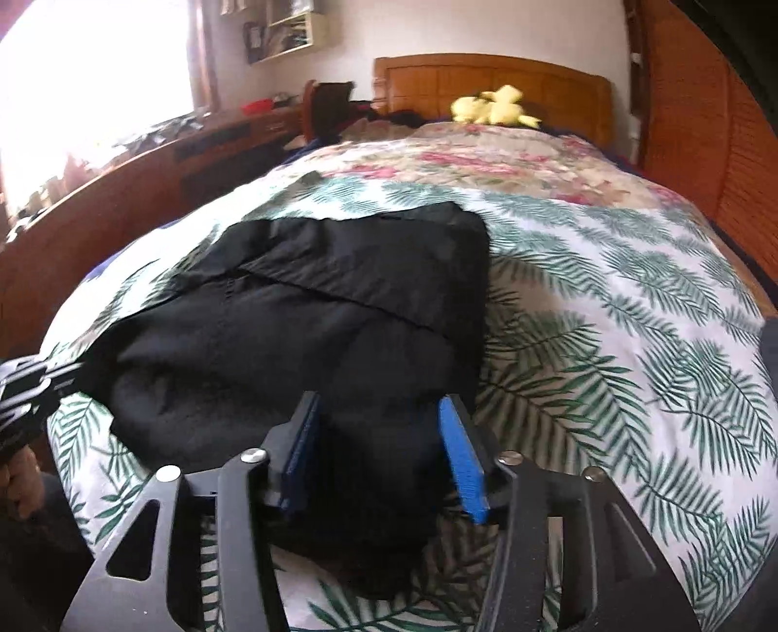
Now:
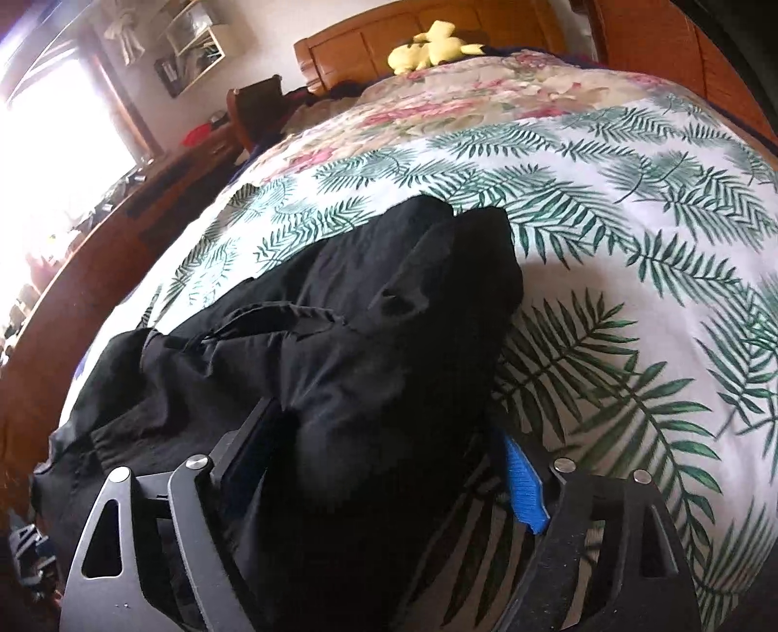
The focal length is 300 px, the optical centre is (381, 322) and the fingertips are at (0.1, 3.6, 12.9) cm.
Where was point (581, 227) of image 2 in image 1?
[578, 281]
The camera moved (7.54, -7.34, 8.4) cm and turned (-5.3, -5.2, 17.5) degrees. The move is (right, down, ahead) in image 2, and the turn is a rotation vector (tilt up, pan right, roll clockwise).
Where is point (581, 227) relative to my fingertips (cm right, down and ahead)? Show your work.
Same point in image 1: (578, 281)
Lens distortion: too large to triangulate
Depth by eye ≈ 17.7 cm
Right of the camera ≈ 14.8 cm
Down from the camera ≈ -7.0 cm
Offset = (right, down, depth) - fingertips = (14.8, -7.0, 17.7) - (0.1, 3.6, 12.9) = (14.7, -10.6, 4.8) cm
Between the fingers? no
